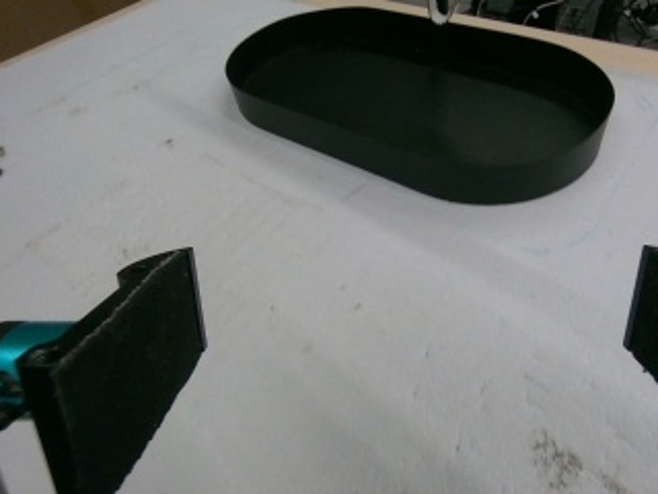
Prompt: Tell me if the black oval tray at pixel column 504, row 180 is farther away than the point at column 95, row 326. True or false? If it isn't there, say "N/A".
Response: True.

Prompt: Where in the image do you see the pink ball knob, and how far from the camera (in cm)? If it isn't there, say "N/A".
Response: N/A

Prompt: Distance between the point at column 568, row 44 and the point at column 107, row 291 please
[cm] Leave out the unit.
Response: 42.2

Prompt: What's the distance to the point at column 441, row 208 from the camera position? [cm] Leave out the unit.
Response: 25.6

